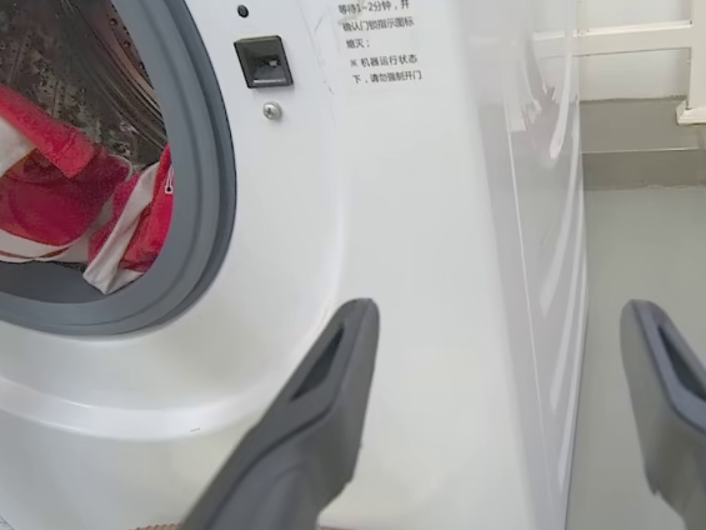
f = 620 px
From the viewpoint of this photo, the spot at (436,129) is 25.3 centimeters away.
Between the spot at (239,479) and the spot at (186,135), the object deeper in the scene is the spot at (186,135).
Between the spot at (279,281) and the spot at (625,155), the one that lies farther from the camera is the spot at (625,155).
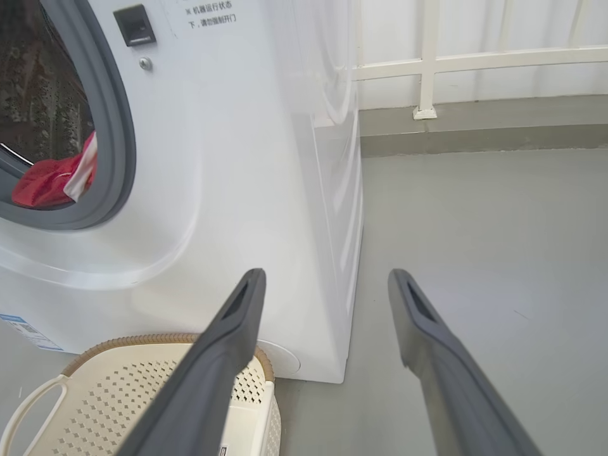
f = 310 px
From the viewpoint of this photo, the spot at (40,253) is 40.4 centimeters away.
Between the spot at (244,402) and the spot at (158,197), the object deeper in the scene is the spot at (244,402).
Between the spot at (596,173) and the spot at (383,394), the one that lies farther from the camera is the spot at (596,173).
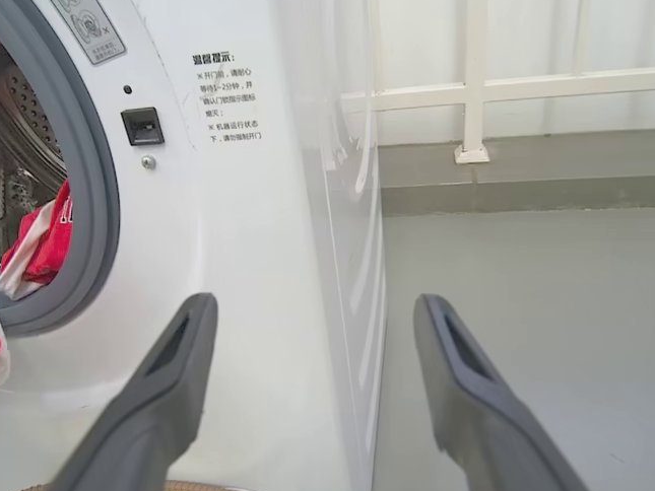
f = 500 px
From the viewpoint of this photo, the spot at (502,255) is 99.0 centimeters away.
Between the spot at (208,254) and the spot at (301,483), the object deeper in the scene is the spot at (301,483).
Between the spot at (533,337) and the spot at (40,33), the one that lies farther from the camera is the spot at (533,337).
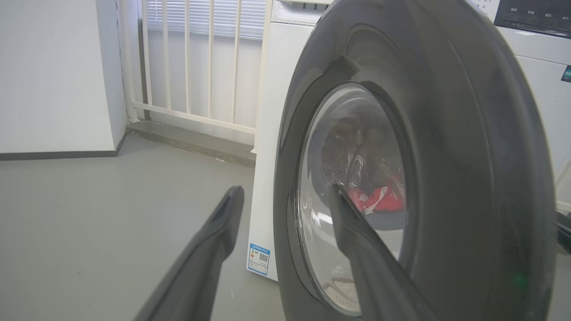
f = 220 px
From the viewpoint of this photo, the spot at (76,228) is 80.2 centimeters away.
Between the spot at (137,67) and the spot at (61,86), the object deeper in the scene is the spot at (137,67).
Between the spot at (184,60) and the spot at (137,133), the one that lies farther from the camera is the spot at (137,133).
